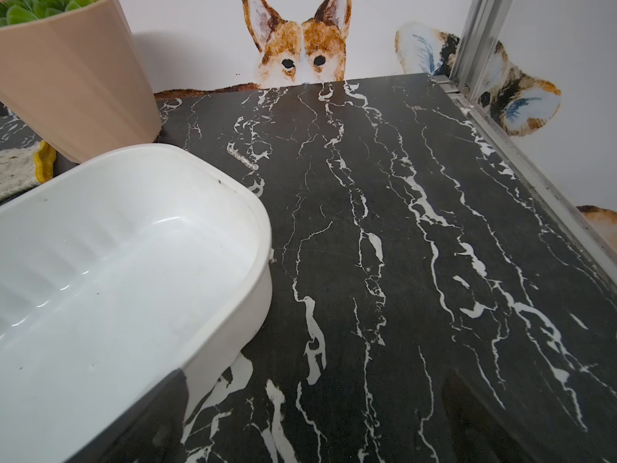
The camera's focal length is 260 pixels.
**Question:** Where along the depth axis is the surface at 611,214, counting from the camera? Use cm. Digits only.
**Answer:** 24.6

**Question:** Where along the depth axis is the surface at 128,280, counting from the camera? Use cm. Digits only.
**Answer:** 20.3

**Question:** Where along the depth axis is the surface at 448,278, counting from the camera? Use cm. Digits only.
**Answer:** 18.5

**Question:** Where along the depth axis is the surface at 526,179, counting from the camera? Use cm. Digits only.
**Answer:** 24.3

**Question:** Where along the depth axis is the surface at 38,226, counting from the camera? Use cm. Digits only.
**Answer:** 17.7

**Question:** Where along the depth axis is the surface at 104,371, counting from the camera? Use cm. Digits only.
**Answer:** 16.0

